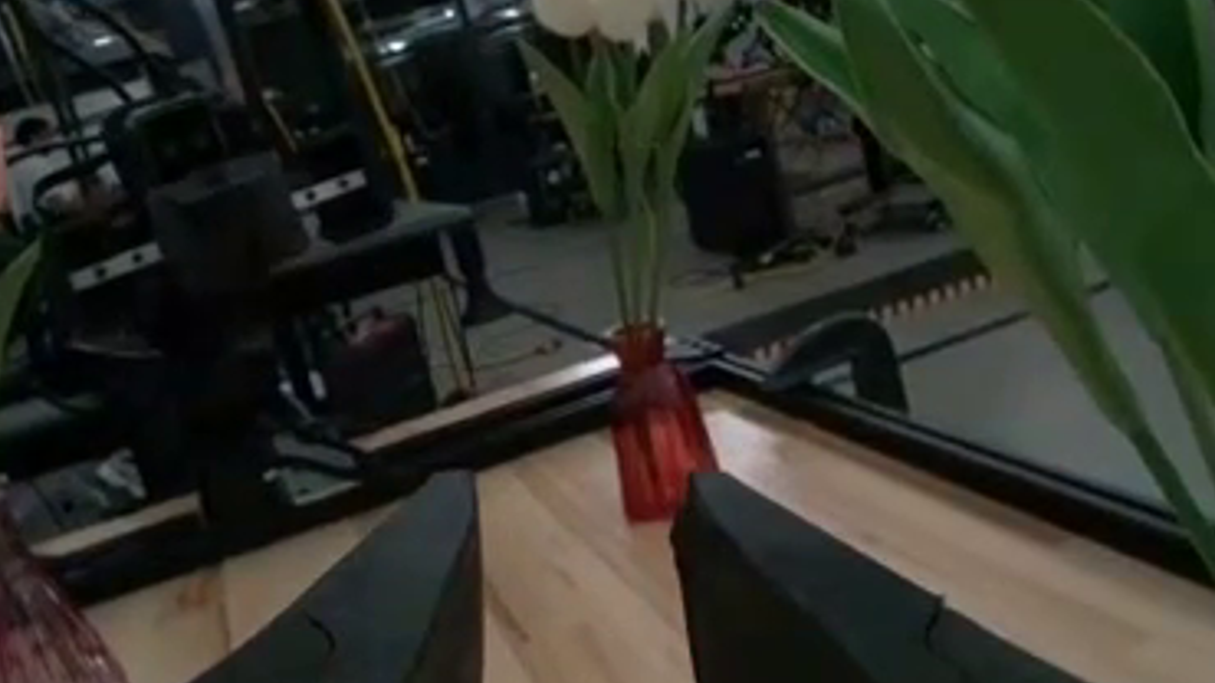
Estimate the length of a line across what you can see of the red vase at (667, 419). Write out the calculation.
Real size: about 5.3 cm
Edge pixels: (611, 429), (701, 414)
Apparent size = sqrt((701 - 611)^2 + (429 - 414)^2) = 91 px
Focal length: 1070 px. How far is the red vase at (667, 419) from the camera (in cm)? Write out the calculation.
Depth = focal length * real size / apparent size = 1070 * 5.3 / 91 = 62.3 cm
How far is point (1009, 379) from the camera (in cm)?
283.4
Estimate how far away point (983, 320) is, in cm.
335.0
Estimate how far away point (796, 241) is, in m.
4.704
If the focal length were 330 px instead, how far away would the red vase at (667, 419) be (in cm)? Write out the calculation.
Depth = focal length * real size / apparent size = 330 * 5.3 / 91 = 19.2 cm
